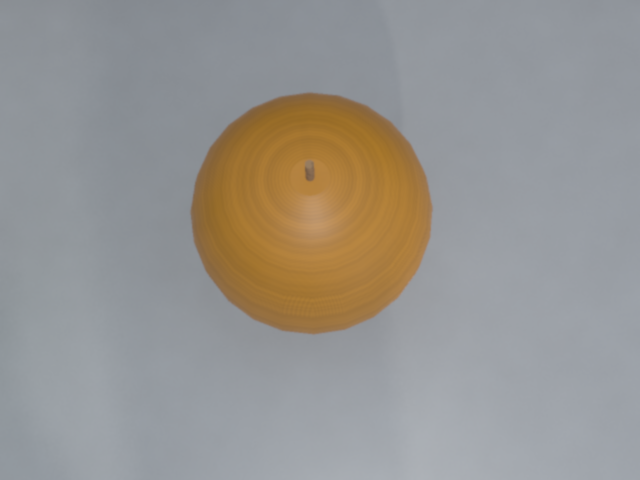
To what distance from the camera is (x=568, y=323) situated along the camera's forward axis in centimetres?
27.7

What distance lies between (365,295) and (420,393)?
0.062 m

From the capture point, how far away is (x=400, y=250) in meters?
0.225

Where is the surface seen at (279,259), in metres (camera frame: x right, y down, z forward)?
(-0.011, 0.005, 0.217)

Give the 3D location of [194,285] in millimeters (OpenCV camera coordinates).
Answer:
(-46, 17, 281)

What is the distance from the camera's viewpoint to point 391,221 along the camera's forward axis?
0.725 feet

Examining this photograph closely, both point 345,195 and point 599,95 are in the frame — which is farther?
point 599,95

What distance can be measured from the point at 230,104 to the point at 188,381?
106mm

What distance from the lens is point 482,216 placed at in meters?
0.288

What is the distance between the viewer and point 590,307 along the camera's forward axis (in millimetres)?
279

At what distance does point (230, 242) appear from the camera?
0.729 ft

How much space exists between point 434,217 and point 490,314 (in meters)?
0.041

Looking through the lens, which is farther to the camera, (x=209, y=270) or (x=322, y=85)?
(x=322, y=85)

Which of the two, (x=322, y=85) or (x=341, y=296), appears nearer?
(x=341, y=296)

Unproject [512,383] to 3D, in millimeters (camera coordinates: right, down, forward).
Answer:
(68, 50, 272)

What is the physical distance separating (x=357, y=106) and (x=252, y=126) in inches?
1.30

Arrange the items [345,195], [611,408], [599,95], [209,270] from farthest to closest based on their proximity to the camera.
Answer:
[599,95]
[611,408]
[209,270]
[345,195]

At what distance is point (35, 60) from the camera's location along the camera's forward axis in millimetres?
304

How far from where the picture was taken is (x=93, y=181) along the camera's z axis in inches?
11.48

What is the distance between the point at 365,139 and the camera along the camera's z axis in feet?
0.735

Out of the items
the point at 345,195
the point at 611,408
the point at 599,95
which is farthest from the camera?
the point at 599,95

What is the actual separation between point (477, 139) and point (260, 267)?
0.118m
